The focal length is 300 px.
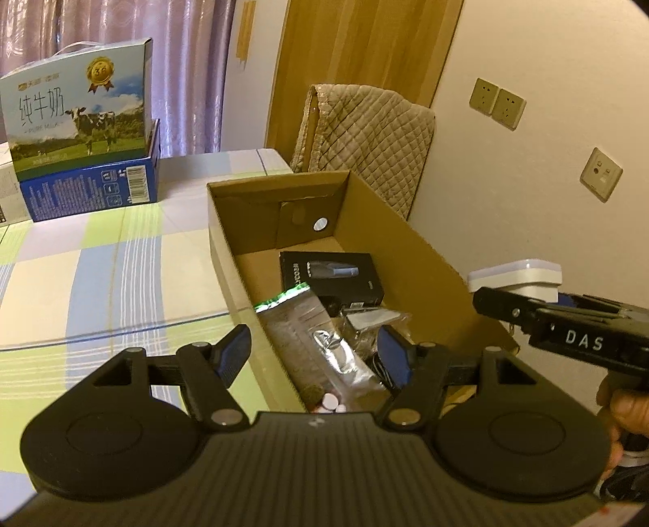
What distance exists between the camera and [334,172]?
0.409 m

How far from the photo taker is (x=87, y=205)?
42.0cm

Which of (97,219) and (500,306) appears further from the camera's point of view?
(97,219)

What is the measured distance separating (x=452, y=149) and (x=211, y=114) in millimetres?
1093

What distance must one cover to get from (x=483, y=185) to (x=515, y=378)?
0.766 metres

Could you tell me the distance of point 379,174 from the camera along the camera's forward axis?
82.1cm

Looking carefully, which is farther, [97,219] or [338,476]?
[97,219]

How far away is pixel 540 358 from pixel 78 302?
0.943 m

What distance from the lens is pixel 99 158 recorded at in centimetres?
38.4

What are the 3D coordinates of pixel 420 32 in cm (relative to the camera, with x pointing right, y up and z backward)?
(28.0, 59.9, -60.9)

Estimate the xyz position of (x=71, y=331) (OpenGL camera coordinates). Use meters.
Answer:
(-0.307, -0.094, -0.279)

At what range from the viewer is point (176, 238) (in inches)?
17.10

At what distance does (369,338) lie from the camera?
12.45 inches

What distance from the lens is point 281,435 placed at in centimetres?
5.4

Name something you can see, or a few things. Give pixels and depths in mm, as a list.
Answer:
- cardboard box [426,260]: 330 mm
- black carton [333,276]: 374 mm
- foil pouch [321,345]: 286 mm
- checked tabletop [102,264]: 365 mm

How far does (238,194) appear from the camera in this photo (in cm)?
36.1

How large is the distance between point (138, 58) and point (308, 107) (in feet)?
1.408

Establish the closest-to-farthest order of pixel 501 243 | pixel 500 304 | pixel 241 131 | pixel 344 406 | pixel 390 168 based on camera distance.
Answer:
pixel 500 304 → pixel 344 406 → pixel 501 243 → pixel 390 168 → pixel 241 131
